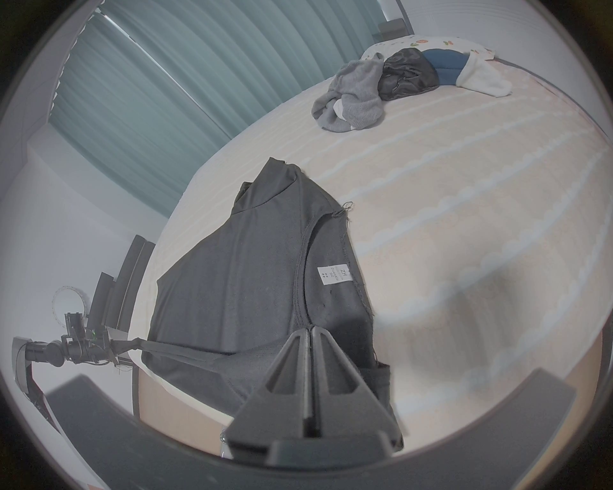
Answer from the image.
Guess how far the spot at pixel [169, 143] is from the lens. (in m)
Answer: About 1.237 m.
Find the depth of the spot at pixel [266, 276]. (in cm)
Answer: About 21.7 cm.
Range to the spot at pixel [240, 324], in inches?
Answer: About 7.8 in.
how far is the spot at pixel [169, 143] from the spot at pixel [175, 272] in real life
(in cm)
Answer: About 175.5 cm.
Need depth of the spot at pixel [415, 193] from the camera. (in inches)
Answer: About 6.6 in.
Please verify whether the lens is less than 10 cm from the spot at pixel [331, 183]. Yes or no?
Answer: No.
